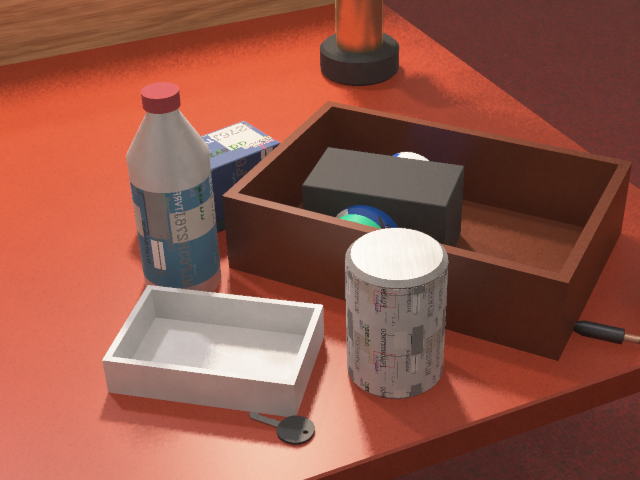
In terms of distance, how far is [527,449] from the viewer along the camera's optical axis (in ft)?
5.82

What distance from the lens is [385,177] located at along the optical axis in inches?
35.64

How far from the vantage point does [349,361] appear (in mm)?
790

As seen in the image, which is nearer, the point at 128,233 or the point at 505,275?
the point at 505,275

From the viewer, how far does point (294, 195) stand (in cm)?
99.6

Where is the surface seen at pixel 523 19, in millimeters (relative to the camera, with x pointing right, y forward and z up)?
(656, 3364, 711)

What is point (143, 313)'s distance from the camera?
840 mm

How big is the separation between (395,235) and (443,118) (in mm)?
422

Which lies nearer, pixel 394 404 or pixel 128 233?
pixel 394 404

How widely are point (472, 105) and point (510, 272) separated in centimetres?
43.3

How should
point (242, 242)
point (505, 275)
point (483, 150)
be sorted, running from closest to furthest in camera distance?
point (505, 275) < point (242, 242) < point (483, 150)

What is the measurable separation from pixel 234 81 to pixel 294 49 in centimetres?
11.5

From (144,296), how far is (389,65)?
51.4 cm

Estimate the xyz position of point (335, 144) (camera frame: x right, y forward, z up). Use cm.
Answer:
(1.6, 104.8, 9.6)

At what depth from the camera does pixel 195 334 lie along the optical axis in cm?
84.8

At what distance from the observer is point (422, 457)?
2.474 feet

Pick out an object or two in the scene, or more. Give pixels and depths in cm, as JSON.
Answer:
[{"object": "can", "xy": [395, 312], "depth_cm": 73.2}, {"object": "tray", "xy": [216, 346], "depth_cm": 83.5}]

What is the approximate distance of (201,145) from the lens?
839 mm
